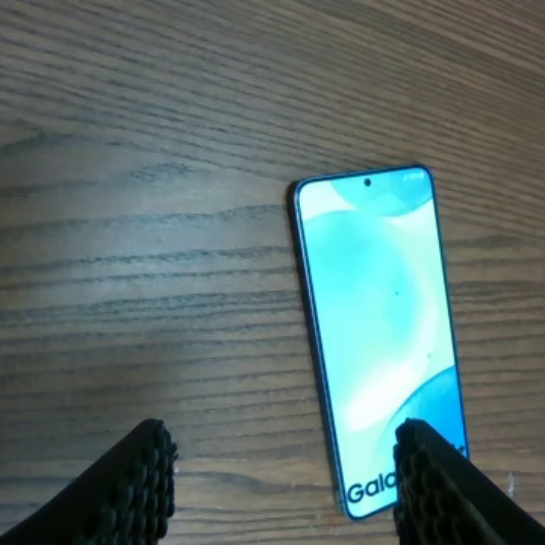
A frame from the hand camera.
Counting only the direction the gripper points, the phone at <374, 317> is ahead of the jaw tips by 4.9 inches.
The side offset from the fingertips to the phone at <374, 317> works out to 1.9 inches to the right.
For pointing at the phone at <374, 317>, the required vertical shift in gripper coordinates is down.
